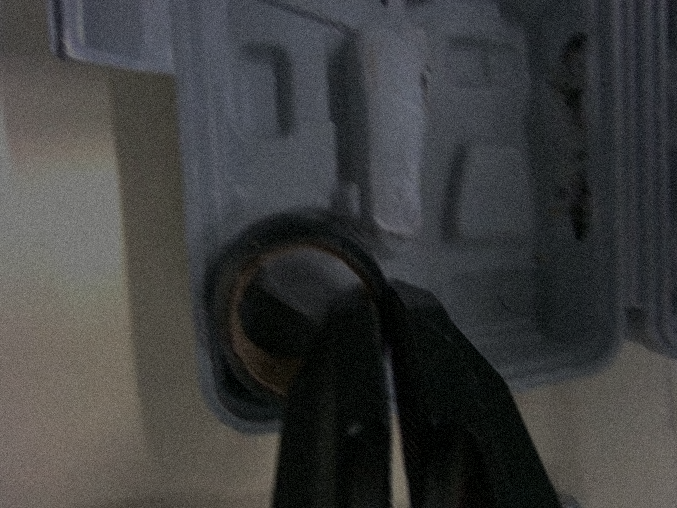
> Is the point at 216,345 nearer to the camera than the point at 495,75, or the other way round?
Pretty sure it's the point at 216,345.
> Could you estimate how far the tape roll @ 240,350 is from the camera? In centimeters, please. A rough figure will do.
About 9 centimetres from the camera.
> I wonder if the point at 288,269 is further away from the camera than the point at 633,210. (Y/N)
N
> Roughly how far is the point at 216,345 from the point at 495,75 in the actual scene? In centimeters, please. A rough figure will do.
Approximately 11 centimetres.
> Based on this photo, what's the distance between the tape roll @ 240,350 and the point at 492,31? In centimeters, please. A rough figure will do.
Around 11 centimetres, point to point.
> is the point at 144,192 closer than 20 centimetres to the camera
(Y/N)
Y
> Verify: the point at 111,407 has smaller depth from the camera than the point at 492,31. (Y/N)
Y
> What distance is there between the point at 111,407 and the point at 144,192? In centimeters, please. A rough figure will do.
About 5 centimetres apart.
